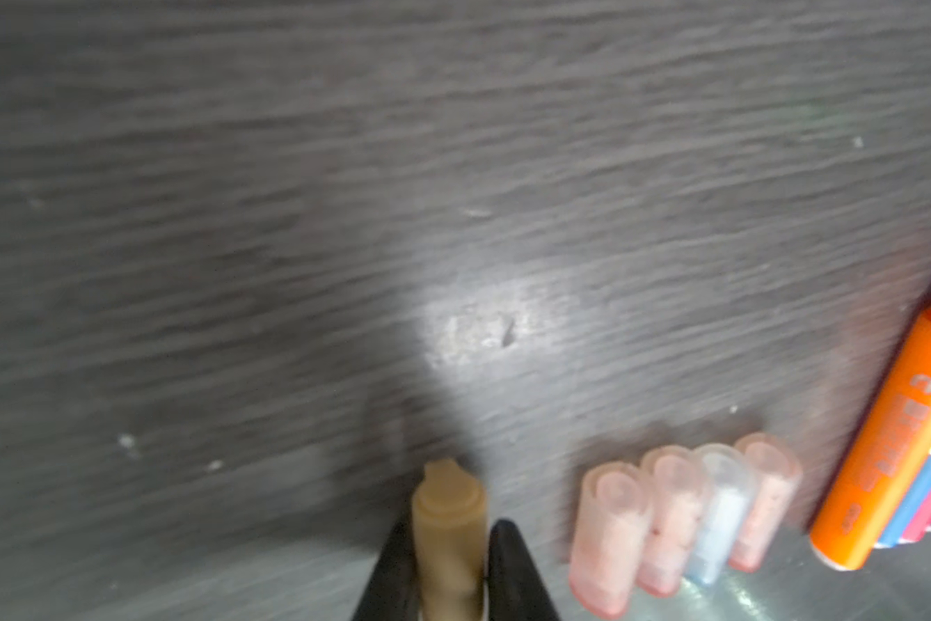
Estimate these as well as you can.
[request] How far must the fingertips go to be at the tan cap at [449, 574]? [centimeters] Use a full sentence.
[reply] The straight-line distance between the gripper tips and the tan cap at [449, 574] is 1.2 cm.
